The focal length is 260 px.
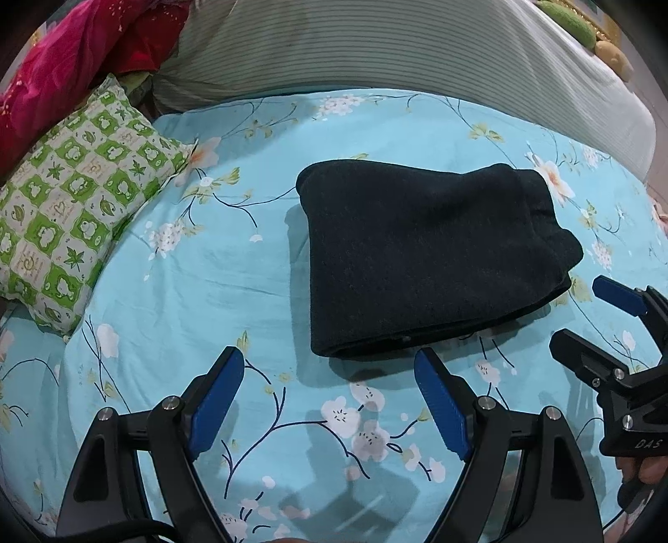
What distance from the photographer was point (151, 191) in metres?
0.281

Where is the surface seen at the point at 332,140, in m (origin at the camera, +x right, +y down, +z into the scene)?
(0.003, -0.189, 0.311)

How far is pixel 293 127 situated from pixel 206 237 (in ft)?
0.704

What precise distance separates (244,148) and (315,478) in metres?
0.383

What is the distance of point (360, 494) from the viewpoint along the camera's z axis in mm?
126

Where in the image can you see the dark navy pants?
[430, 259]

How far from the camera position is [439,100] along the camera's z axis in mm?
331

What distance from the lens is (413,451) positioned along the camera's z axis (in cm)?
14.0

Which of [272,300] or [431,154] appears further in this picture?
[431,154]

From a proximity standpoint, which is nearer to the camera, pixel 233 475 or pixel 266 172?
pixel 233 475

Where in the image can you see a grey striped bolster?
(376,46)

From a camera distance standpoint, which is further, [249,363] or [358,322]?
[249,363]

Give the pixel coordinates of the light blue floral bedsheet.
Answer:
(209, 267)

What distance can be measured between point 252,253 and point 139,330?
133 millimetres

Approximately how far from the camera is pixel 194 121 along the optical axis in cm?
36.6

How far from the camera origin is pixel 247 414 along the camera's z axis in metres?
0.160

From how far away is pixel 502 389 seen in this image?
0.155m

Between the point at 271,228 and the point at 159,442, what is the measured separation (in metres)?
0.219

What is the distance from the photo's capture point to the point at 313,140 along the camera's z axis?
0.312 metres

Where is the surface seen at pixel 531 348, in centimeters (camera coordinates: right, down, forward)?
(17.4, 5.8, 16.7)
